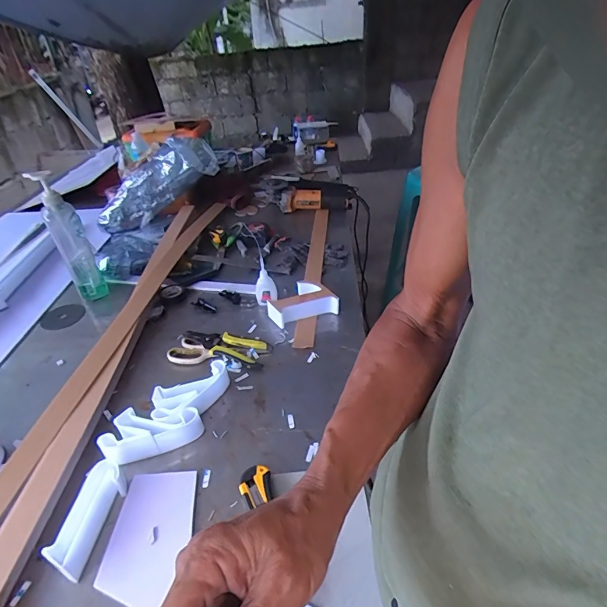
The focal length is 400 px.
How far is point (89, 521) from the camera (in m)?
0.47
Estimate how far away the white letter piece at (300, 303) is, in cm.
82.6
